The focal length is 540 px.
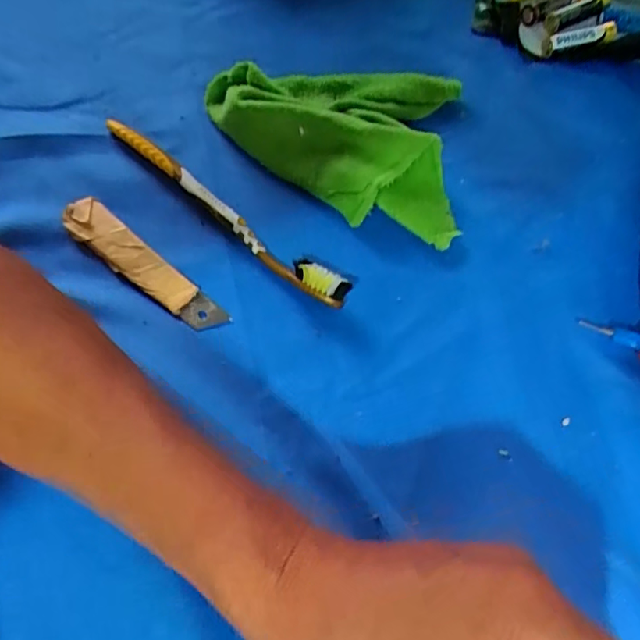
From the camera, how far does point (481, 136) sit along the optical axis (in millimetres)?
342

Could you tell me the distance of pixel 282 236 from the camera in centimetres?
31.4

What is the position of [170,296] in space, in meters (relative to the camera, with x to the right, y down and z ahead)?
(-0.081, -0.013, 0.293)

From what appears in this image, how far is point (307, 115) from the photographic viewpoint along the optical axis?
310 millimetres

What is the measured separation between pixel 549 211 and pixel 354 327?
14.1 cm

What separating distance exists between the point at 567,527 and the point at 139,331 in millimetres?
232

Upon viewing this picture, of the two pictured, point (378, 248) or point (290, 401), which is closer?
point (290, 401)

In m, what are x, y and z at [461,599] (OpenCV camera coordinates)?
(0.044, 0.086, 0.165)

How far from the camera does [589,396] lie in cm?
27.9

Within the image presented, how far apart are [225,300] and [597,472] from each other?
0.688 ft

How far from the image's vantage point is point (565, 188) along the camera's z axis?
12.88 inches

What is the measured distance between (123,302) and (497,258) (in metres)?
0.21

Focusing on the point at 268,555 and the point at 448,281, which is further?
the point at 448,281

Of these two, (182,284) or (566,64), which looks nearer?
(182,284)

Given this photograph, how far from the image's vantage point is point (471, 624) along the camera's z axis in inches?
6.33

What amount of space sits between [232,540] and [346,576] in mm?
41

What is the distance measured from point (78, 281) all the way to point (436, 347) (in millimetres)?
198

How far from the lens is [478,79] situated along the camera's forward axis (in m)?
0.36

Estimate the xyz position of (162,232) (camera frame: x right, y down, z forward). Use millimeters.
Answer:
(-90, -51, 310)

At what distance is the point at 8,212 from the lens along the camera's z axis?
0.31 meters

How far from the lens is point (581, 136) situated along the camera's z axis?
34.0cm

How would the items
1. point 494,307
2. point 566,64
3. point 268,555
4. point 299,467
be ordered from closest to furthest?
point 268,555 → point 299,467 → point 494,307 → point 566,64

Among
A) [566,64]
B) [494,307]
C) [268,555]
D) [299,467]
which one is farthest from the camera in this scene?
[566,64]
